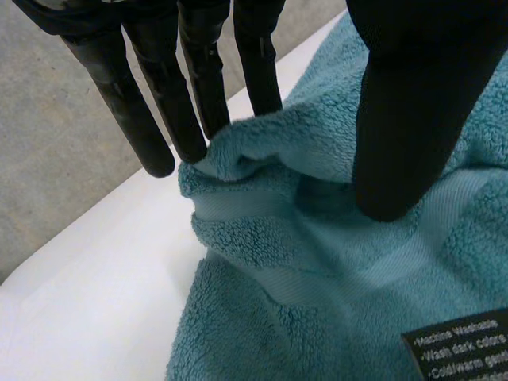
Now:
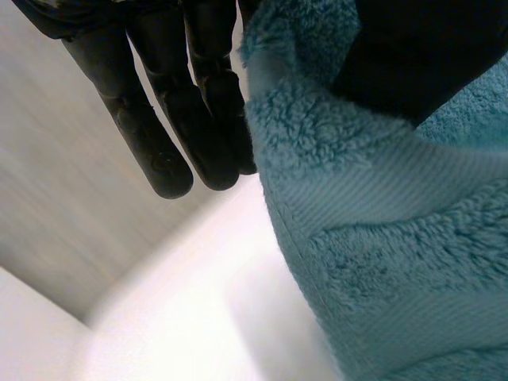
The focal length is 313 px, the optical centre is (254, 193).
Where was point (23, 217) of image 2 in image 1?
out of view
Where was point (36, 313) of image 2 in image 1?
out of view
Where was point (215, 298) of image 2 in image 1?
[142, 243]
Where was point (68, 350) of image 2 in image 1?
out of view
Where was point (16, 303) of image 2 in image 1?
out of view
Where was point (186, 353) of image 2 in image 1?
[103, 299]
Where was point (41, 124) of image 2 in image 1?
out of view
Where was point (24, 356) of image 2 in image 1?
out of view
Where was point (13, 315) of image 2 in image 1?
out of view
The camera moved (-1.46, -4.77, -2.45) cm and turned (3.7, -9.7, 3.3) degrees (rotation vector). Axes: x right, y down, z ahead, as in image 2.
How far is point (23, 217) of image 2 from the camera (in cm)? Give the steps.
In image 1: out of view, so can't triangulate
Estimated depth ≈ 51.8 cm
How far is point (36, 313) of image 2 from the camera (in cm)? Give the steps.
In image 1: out of view, so can't triangulate
Estimated depth ≈ 48.9 cm
